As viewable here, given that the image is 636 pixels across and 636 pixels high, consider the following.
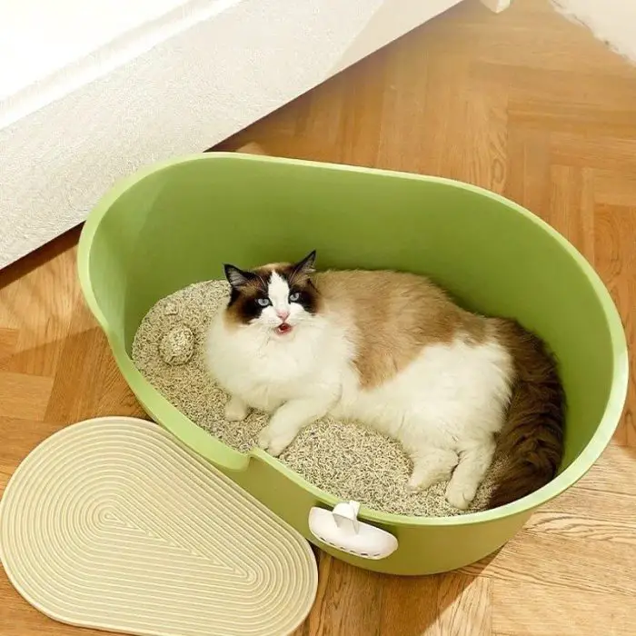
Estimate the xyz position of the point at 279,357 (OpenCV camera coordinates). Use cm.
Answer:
(-7, 7, 135)

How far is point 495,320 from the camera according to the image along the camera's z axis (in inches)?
59.3

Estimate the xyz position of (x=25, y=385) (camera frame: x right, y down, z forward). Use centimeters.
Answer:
(-60, 14, 158)

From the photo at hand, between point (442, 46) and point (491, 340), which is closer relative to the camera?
point (491, 340)

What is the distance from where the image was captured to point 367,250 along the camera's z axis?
62.9 inches

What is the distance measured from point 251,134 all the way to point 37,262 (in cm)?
61

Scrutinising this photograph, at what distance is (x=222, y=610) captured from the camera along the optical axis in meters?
1.35

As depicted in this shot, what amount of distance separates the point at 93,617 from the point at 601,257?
1.29 m

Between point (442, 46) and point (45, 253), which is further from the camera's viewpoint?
point (442, 46)

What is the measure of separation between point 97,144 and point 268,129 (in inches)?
22.1

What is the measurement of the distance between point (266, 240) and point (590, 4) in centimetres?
122

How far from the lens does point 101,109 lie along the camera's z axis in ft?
4.76

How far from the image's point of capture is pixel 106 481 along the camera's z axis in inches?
58.1

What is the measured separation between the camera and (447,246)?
154 cm

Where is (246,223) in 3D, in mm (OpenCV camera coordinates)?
(-147, -196, 1585)

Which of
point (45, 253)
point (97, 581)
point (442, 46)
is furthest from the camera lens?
point (442, 46)

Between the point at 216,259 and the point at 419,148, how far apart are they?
62 cm

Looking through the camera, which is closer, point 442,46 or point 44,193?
point 44,193

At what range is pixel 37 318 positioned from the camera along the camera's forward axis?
5.44 ft

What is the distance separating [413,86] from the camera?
6.72ft

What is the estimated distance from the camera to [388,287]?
4.84 feet

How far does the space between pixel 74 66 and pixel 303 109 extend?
0.76m

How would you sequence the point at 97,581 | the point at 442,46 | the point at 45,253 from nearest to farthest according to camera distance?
the point at 97,581, the point at 45,253, the point at 442,46
